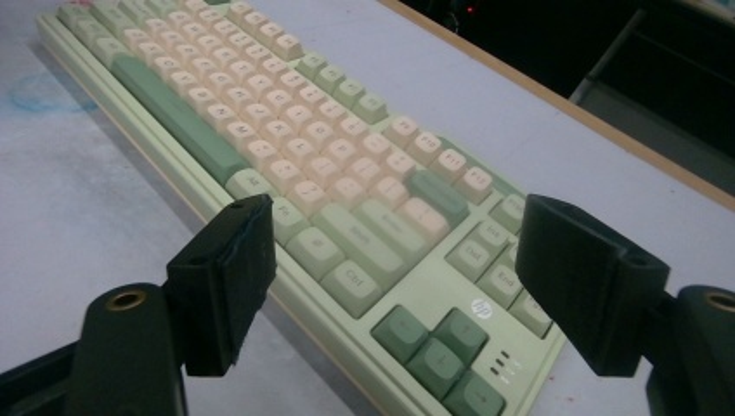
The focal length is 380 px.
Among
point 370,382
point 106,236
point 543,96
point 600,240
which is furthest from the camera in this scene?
point 543,96

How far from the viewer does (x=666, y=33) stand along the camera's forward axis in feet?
4.125

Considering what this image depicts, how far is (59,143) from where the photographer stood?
207 millimetres

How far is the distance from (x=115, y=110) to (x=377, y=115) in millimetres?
155

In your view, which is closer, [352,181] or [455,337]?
[455,337]

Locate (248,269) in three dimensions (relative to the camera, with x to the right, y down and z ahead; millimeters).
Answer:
(-25, 13, 81)

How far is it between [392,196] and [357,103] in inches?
3.16

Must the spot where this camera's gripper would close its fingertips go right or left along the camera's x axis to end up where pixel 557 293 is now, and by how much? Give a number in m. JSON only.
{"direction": "right", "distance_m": 0.035}

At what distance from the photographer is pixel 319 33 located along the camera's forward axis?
38.9 cm

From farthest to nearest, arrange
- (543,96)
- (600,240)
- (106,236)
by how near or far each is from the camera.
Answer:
(543,96)
(106,236)
(600,240)

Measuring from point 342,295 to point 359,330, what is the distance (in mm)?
16

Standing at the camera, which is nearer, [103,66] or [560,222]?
[560,222]

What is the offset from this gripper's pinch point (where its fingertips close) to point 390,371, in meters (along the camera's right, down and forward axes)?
(0.001, 0.057, 0.034)

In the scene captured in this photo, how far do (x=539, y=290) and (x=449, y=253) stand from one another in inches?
3.92

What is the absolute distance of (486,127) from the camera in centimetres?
34.5

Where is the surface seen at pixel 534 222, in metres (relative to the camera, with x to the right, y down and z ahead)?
(0.042, 0.004, 0.093)

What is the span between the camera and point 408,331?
15.3 cm

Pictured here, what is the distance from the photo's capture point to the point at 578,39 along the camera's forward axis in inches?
56.78

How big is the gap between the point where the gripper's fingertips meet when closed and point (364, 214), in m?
0.078

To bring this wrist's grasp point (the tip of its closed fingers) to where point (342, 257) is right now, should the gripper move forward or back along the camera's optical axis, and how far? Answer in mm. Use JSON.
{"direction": "forward", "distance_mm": 60}

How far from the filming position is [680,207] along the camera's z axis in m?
0.340

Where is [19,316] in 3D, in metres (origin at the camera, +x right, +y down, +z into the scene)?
(-0.135, 0.042, 0.146)

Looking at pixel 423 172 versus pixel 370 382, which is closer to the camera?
pixel 370 382

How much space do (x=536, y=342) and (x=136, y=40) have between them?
291 mm

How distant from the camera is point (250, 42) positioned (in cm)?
26.7

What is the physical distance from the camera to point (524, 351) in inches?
6.53

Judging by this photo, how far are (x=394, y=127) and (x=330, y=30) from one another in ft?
0.731
